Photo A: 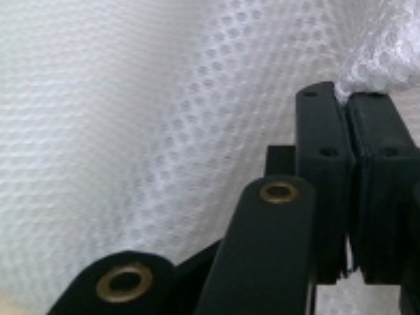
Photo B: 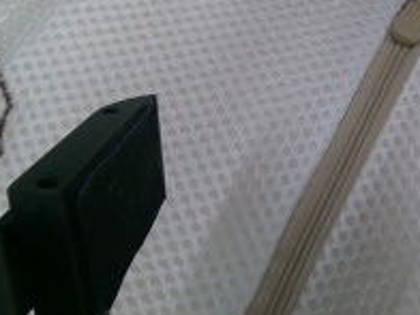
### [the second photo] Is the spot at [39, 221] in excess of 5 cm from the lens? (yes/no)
yes

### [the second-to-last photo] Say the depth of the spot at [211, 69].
13.5 cm

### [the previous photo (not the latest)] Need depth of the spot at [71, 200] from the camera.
15.2 cm

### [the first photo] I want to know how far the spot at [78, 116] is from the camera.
17.2 cm

